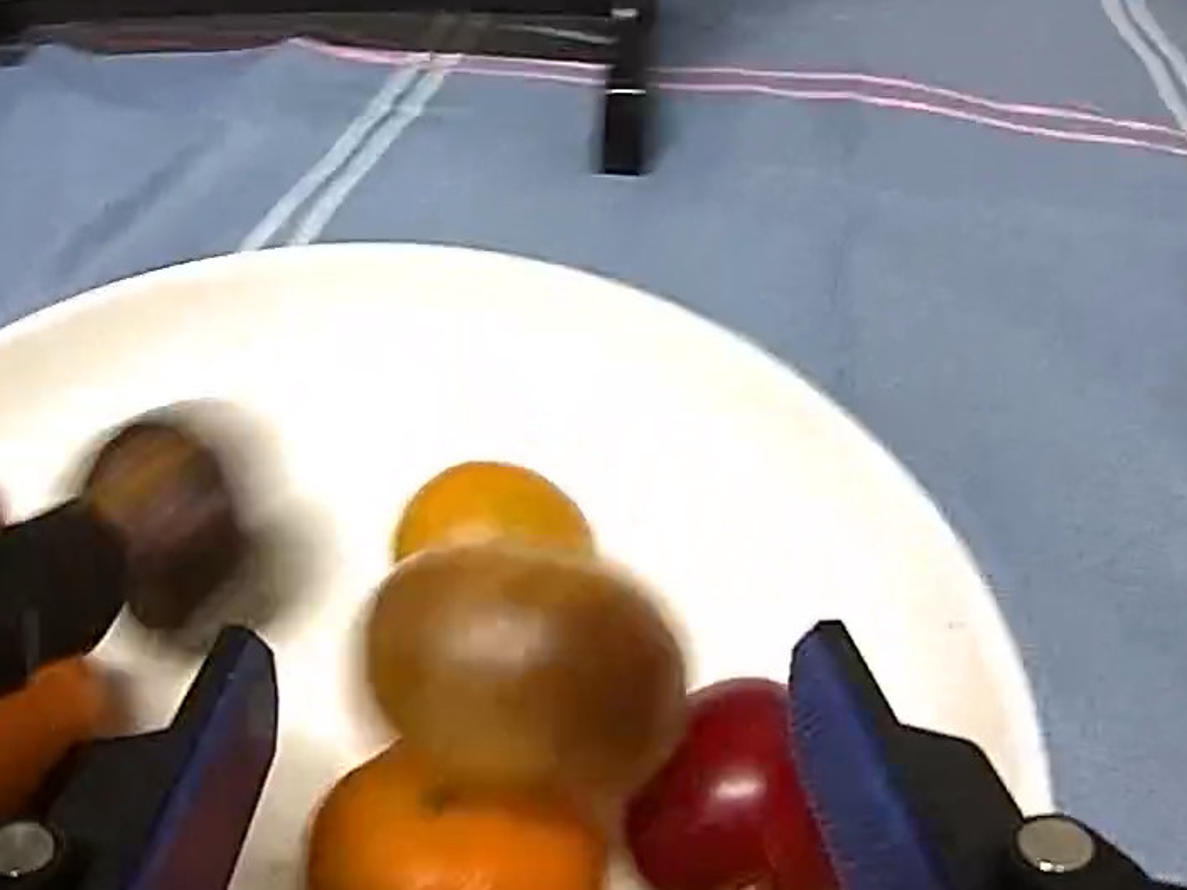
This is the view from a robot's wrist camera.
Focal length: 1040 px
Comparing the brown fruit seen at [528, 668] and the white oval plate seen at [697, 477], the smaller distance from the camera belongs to the brown fruit.
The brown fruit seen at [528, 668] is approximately 4.2 centimetres in width.
